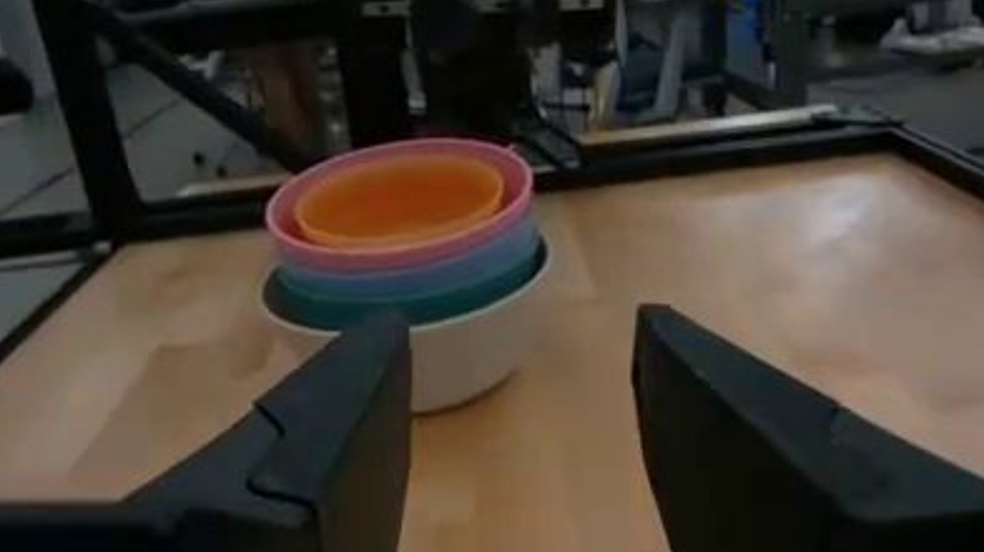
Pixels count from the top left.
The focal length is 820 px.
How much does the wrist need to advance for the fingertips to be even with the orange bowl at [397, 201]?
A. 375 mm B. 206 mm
A
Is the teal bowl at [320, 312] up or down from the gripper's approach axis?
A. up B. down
B
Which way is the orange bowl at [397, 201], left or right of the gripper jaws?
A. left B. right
A
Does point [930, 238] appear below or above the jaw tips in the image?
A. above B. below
A
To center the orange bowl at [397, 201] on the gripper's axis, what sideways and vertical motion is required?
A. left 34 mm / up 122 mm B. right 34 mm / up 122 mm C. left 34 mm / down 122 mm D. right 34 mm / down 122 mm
C
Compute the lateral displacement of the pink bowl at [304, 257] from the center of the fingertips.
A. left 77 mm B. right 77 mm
A
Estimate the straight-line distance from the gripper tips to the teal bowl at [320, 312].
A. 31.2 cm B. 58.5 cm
A
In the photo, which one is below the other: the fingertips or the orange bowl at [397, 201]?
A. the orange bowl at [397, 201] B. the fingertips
B
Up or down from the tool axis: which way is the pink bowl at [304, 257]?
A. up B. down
B
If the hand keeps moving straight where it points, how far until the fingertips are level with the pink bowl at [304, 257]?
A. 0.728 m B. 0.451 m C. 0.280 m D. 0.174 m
C
